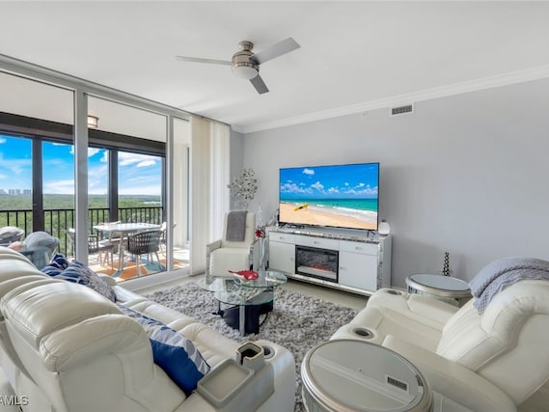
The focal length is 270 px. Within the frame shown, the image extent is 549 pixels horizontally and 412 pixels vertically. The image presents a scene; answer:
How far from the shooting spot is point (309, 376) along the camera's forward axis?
1.01m

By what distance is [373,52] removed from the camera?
7.68ft

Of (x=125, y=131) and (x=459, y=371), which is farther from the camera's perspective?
(x=125, y=131)

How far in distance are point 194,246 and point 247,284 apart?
196cm

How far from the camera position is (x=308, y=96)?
133 inches

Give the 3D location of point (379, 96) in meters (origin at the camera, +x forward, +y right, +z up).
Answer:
(3.38, 1.32, 1.37)

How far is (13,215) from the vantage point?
320 centimetres

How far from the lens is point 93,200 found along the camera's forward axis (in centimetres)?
368

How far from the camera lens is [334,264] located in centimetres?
353

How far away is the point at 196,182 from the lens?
4194mm

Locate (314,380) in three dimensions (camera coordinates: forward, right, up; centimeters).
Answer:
(99, 15, -65)

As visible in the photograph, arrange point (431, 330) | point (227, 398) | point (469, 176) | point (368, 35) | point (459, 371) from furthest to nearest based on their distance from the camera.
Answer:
point (469, 176), point (368, 35), point (431, 330), point (459, 371), point (227, 398)

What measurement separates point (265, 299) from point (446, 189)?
2454 mm

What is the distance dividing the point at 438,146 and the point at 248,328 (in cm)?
292

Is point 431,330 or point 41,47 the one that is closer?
point 431,330

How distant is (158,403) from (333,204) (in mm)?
3155

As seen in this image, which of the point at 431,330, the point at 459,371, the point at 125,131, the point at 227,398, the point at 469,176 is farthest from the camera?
the point at 125,131

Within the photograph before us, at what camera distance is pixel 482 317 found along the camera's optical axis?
119cm

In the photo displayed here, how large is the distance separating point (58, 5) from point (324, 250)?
11.1 ft

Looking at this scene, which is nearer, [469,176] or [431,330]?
[431,330]

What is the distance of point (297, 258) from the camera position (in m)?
3.78

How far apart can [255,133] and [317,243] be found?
2.39 meters

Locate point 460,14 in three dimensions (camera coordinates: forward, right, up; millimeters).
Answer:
(1872, 1291, 1327)
